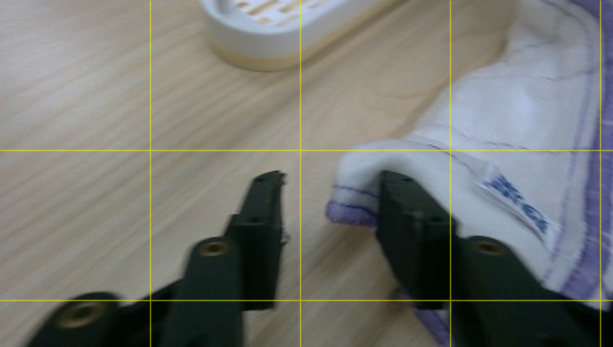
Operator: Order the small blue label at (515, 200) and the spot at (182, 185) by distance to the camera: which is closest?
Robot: The small blue label at (515, 200)
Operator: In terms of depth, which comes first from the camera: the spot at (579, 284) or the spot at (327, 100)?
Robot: The spot at (579, 284)
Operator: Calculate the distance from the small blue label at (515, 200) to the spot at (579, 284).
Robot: Around 35 mm
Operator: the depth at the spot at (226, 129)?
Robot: Around 152 mm
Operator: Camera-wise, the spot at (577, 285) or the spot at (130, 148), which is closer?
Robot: The spot at (577, 285)
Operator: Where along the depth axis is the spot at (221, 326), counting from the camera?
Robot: Around 51 mm
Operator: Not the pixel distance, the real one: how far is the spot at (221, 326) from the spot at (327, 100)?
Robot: Around 134 mm
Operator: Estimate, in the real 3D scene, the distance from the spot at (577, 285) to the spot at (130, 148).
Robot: Around 183 mm
